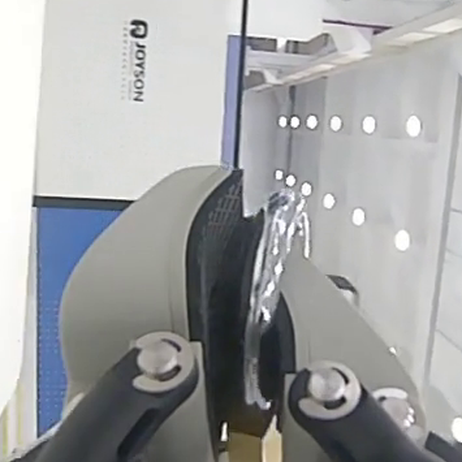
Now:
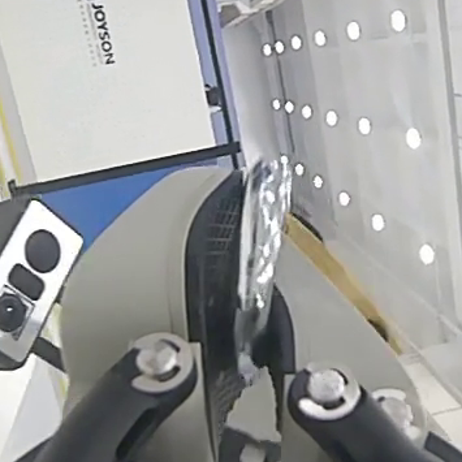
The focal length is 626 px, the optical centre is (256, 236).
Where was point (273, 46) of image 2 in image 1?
[289, 119]
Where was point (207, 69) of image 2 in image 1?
[229, 125]
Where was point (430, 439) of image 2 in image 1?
on the gripper
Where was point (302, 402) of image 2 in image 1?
on the gripper
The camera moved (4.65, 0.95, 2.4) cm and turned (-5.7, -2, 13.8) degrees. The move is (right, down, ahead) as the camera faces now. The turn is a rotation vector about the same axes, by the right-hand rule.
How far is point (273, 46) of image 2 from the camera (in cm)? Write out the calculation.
Match in image 1: (289, 119)
Lens distortion: small
Corrected for the turn = (289, 119) rotated by (5.7, 2, -13.8) degrees = (275, 46)
Disparity in x = 275 - 273 = 2 px, too small to triangulate
Depth: about 685.1 cm
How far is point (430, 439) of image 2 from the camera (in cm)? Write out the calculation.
Match in image 1: it moves with the camera, so can't triangulate
Depth: about 9.3 cm
